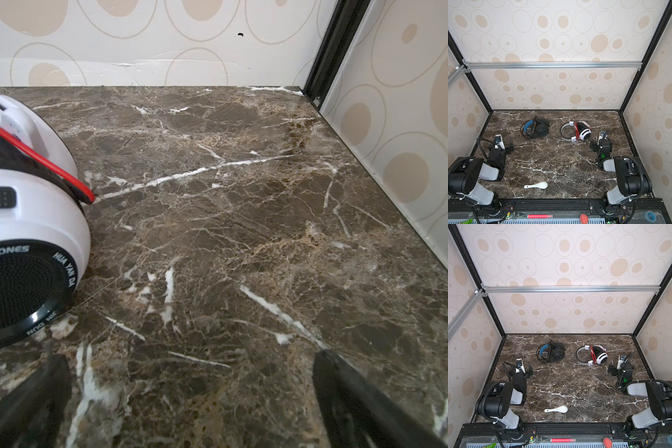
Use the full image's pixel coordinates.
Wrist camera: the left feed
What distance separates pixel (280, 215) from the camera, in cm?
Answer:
Roughly 24.1 cm.
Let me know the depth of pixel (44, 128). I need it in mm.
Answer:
Pixel (44, 128) sits about 144 mm away.
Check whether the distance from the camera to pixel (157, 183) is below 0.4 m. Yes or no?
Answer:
Yes.
